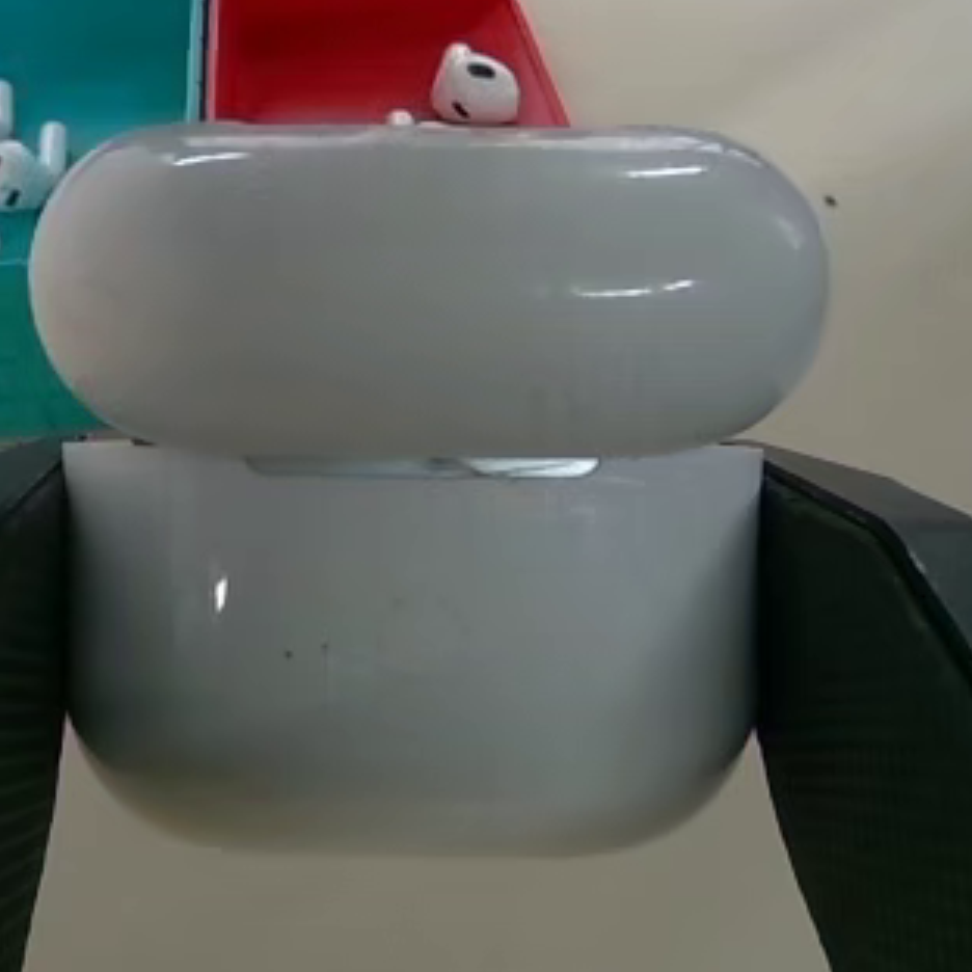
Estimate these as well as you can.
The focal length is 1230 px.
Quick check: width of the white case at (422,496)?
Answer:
2.5 cm.
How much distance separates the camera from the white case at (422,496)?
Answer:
8.4 cm.
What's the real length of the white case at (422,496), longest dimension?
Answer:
4.7 cm.
